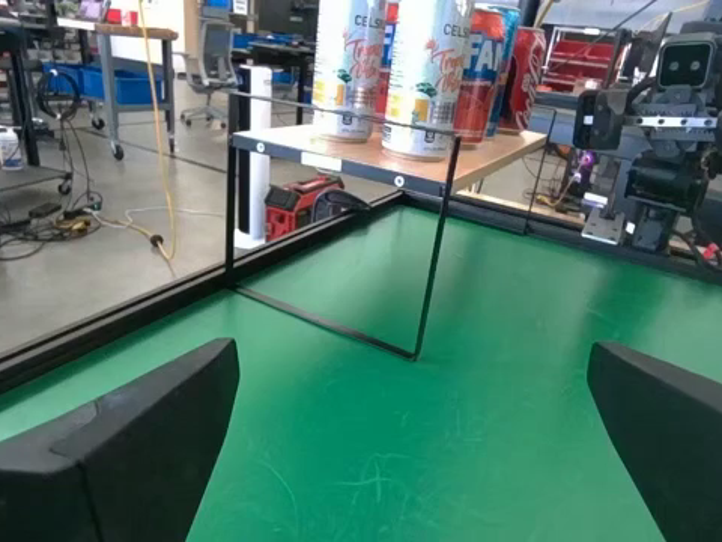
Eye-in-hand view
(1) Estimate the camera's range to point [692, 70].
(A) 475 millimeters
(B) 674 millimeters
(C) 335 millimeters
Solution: (A) 475 millimeters
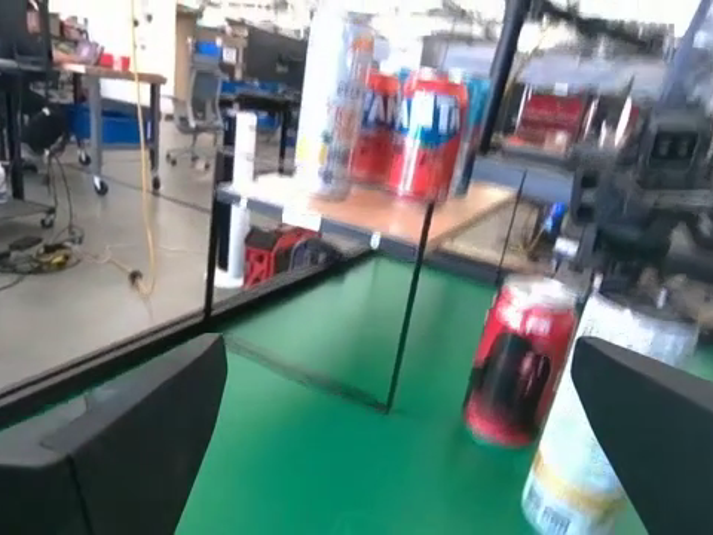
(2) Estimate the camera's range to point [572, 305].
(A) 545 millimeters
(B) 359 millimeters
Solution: (B) 359 millimeters
